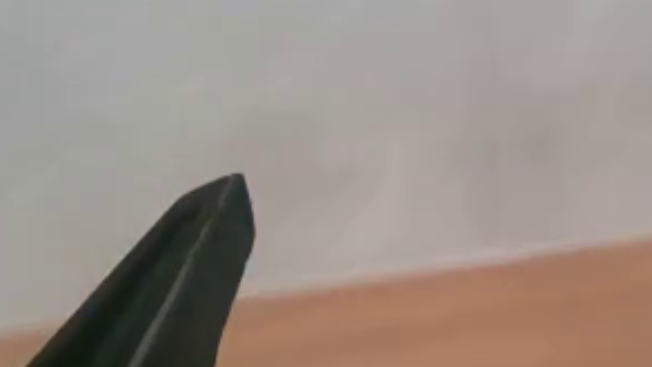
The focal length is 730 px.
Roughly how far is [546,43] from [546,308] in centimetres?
31.1

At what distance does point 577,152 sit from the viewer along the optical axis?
2.961ft

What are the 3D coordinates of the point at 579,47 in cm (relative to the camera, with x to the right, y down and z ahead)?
(30.3, -16.4, 83.8)

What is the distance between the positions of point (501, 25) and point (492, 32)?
1.3cm

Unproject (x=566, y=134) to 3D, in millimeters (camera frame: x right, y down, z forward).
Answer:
(305, -64, 890)

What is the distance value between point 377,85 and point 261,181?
0.170 metres

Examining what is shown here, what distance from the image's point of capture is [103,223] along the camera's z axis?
2.935 ft

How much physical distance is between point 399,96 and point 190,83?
0.228 m

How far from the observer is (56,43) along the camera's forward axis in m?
0.798

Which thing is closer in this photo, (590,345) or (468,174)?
(590,345)

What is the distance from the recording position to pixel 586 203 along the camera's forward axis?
3.079 ft

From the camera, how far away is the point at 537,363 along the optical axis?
705 mm

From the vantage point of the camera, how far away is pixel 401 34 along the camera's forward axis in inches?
32.14

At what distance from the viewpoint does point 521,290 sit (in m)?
0.826

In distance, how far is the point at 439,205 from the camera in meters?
0.922

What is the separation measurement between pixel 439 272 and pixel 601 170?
10.28 inches

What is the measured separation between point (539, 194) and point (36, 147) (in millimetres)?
590

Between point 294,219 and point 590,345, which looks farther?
point 294,219

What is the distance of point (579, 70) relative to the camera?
852 mm

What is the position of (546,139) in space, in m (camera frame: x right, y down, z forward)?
(0.279, -0.057, 0.890)
